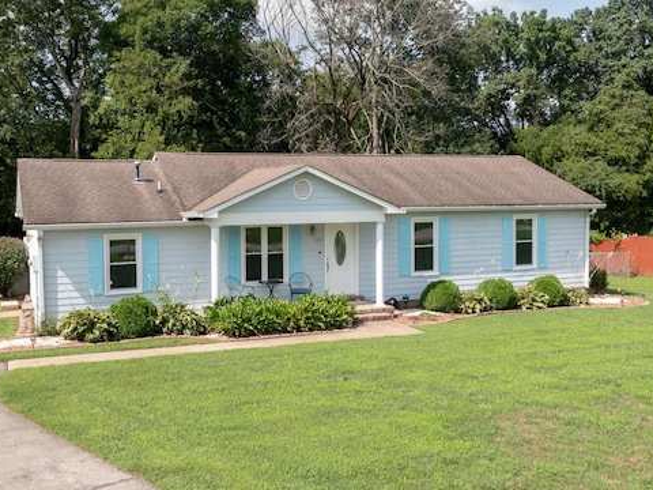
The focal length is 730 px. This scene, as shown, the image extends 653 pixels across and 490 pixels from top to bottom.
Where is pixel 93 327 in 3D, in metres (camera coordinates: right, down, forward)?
(-4.67, 1.65, 14.53)

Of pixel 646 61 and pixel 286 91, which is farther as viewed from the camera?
pixel 646 61

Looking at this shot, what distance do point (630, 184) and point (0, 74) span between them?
2800 centimetres

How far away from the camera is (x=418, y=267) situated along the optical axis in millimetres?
19127

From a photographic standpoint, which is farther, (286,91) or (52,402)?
(286,91)

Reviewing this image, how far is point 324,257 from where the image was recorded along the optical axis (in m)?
18.4

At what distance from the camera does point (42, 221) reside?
49.3ft

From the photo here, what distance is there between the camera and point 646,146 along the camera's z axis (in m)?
35.2

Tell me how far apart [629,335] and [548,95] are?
28546 mm

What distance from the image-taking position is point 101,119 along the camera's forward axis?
33398 millimetres

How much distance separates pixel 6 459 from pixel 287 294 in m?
10.6

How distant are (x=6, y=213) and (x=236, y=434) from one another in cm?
2402

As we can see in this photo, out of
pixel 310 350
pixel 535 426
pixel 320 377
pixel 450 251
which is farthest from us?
pixel 450 251

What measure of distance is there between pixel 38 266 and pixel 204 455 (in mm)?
9104

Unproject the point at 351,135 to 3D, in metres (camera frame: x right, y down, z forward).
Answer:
(1.24, -5.42, 36.11)

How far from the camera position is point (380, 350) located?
13.2m

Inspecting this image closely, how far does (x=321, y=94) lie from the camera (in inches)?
1422

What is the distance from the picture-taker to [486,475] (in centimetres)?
691

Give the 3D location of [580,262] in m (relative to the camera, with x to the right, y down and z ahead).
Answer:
(7.31, 0.49, 21.10)

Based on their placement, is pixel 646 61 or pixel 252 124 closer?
pixel 252 124

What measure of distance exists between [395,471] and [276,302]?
8.78 m

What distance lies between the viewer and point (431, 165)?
22.0 meters

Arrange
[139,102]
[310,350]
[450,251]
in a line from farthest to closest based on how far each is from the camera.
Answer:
[139,102], [450,251], [310,350]
